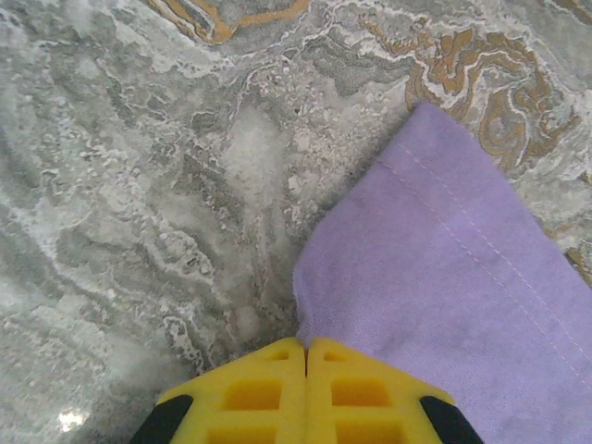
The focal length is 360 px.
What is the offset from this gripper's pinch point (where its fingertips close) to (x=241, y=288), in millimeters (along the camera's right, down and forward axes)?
(-18, -17, 8)

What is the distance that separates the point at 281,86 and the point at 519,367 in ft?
0.370

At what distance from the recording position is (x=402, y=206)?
0.101m

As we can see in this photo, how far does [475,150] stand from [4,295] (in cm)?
13.2

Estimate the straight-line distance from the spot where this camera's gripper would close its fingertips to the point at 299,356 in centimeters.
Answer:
1.6

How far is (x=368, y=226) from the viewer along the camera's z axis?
10.0 cm

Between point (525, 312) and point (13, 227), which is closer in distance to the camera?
point (13, 227)

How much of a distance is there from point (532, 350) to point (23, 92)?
0.522 ft

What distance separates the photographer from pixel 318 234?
0.325 feet

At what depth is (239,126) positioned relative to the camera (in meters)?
0.093

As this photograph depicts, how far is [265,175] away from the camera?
96 mm

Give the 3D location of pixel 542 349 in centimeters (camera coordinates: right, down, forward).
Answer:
(7.8, 4.1, 11.6)

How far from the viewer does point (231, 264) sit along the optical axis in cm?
9.9

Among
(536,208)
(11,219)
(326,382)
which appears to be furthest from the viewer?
(536,208)

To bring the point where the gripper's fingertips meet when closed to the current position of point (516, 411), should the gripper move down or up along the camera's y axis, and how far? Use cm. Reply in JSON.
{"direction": "down", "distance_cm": 2.7}

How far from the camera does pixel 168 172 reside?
0.302ft

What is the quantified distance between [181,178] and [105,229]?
2.3 centimetres

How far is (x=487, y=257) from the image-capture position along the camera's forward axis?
0.354 ft

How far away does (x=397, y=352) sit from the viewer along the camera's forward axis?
10.6cm

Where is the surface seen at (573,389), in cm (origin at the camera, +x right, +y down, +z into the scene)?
(9.1, 5.6, 12.0)

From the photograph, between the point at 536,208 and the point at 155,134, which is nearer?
the point at 155,134

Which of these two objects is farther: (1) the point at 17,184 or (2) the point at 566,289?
(2) the point at 566,289

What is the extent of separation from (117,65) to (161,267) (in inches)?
2.01

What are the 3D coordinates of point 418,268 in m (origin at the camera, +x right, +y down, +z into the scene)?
(0.034, 0.013, 0.104)

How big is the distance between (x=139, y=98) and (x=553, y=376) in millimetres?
150

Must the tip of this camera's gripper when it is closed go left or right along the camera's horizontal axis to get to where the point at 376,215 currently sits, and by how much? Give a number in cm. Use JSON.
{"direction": "right", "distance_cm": 1.9}

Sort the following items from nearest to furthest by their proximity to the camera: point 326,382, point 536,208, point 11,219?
point 326,382 → point 11,219 → point 536,208
